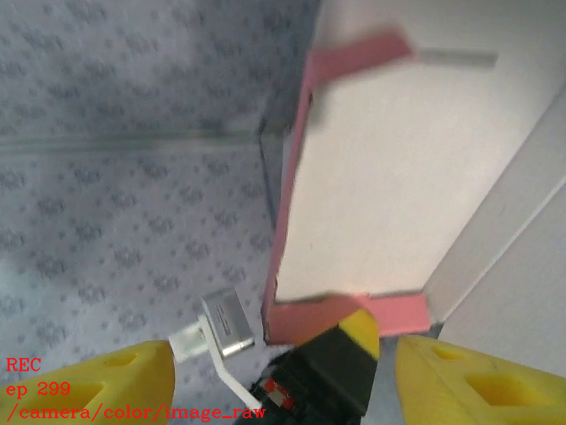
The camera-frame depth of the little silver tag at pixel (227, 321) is 10.2 inches.
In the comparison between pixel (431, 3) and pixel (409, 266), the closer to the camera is pixel (431, 3).
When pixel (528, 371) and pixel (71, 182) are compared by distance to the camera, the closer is pixel (528, 371).
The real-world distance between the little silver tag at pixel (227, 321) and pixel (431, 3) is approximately 8.3 inches.
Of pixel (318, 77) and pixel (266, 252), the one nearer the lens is pixel (318, 77).
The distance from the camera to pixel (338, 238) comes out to 9.7 inches.
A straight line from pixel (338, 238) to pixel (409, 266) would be 3.0 inches long.
